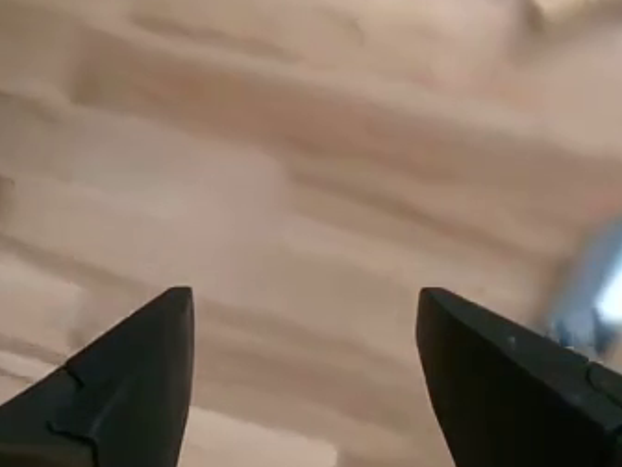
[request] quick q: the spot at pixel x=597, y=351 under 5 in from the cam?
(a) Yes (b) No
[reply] b
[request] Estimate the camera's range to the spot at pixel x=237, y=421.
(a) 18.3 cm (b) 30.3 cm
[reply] b
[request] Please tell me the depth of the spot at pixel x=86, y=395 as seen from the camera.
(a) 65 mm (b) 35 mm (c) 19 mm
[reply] a
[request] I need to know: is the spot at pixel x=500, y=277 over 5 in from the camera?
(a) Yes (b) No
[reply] a
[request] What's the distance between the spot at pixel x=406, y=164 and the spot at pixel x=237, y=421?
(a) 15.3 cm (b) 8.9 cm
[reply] a
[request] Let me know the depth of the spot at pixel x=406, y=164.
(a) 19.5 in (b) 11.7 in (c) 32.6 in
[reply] b
